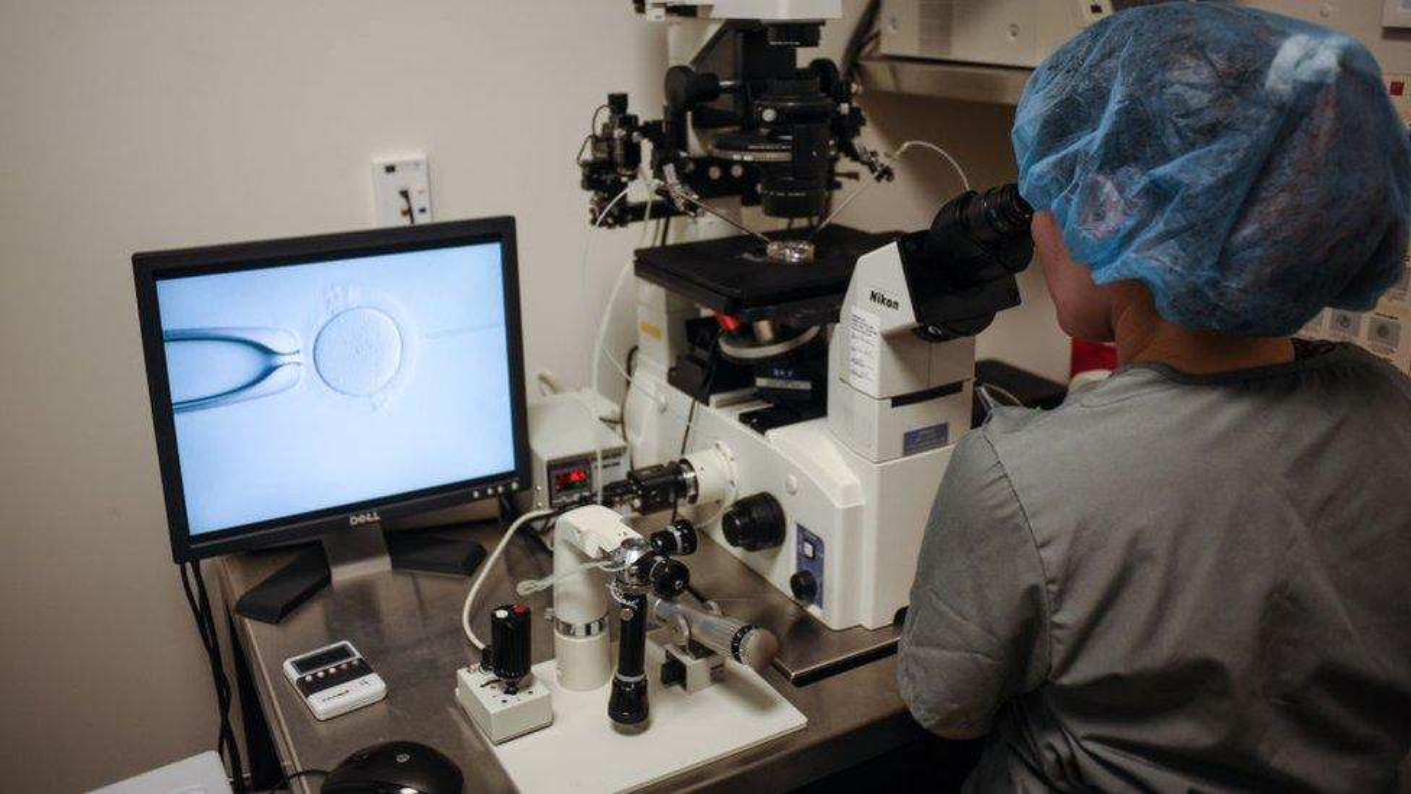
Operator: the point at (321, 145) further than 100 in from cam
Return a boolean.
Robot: false
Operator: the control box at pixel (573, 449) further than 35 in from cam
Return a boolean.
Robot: true
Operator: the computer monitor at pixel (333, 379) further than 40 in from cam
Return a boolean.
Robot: true
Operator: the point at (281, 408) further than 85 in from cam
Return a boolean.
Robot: false
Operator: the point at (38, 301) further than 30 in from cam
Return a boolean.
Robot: true
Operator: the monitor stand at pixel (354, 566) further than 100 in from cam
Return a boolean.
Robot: false
